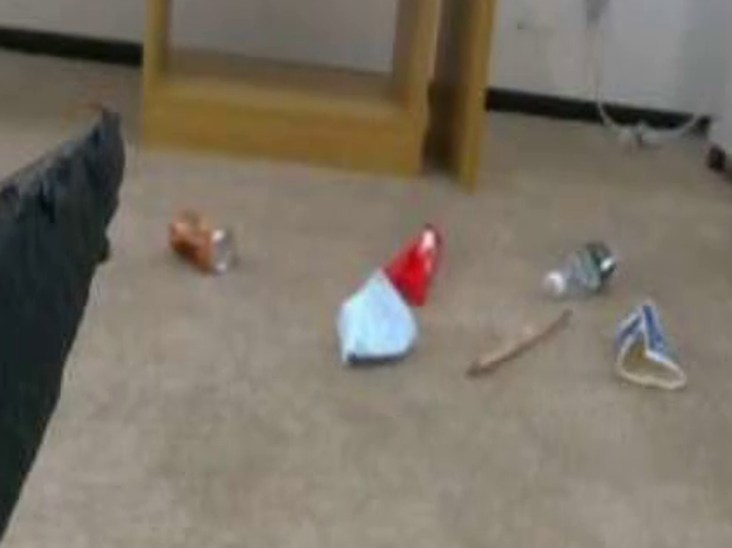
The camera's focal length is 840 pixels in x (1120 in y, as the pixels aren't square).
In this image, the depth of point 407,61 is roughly 1.81 metres.
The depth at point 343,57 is 2.26 metres.
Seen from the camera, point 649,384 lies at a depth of 1.18 metres.
